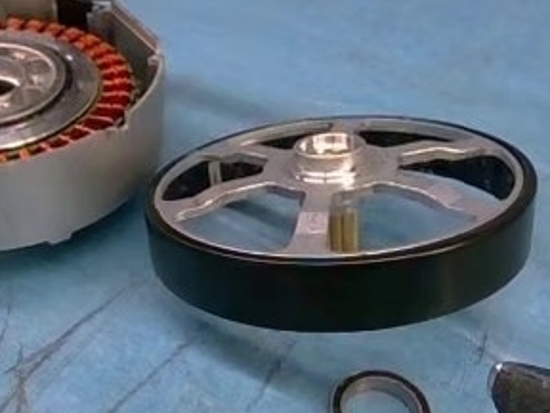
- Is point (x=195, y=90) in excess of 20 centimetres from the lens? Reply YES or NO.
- YES
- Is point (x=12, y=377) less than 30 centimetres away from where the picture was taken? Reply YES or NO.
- YES
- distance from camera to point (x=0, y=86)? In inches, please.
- approx. 7.8 inches
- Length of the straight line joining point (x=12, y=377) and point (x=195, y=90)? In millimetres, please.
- approx. 120 millimetres
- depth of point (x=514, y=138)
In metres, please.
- approx. 0.235 metres
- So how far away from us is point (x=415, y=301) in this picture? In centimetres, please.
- approx. 14.6 centimetres
